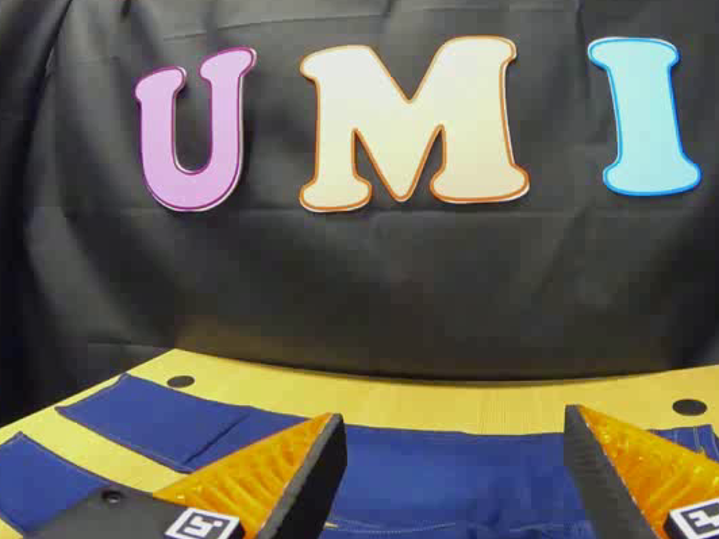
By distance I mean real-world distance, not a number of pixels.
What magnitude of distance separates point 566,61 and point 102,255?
1.01 m

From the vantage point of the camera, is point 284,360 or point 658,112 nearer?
point 658,112

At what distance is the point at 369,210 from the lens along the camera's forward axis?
700 millimetres

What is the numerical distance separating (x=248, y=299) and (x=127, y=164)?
0.41 m

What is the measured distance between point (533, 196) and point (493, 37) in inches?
12.75

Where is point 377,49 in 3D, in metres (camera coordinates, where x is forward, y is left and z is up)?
(0.666, -0.014, 0.429)

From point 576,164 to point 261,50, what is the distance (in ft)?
2.02

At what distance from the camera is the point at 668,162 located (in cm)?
56.3

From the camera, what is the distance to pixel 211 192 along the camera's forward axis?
0.74m

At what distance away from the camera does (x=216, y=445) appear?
50.6 cm

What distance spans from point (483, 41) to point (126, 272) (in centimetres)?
84.9

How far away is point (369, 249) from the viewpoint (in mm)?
712

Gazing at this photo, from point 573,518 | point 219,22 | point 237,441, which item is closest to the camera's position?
point 573,518

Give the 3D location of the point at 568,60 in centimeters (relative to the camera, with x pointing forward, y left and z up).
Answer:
(58.7, -33.6, 39.9)

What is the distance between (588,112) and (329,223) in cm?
48.2

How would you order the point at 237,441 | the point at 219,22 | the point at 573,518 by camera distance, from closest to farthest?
the point at 573,518
the point at 237,441
the point at 219,22

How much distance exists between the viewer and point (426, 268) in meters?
0.70

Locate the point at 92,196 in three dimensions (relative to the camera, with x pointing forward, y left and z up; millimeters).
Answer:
(811, 600, 155)

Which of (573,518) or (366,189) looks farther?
(366,189)

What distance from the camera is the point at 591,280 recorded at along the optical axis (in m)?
0.64

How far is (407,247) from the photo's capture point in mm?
699

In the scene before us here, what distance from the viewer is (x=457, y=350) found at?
719mm
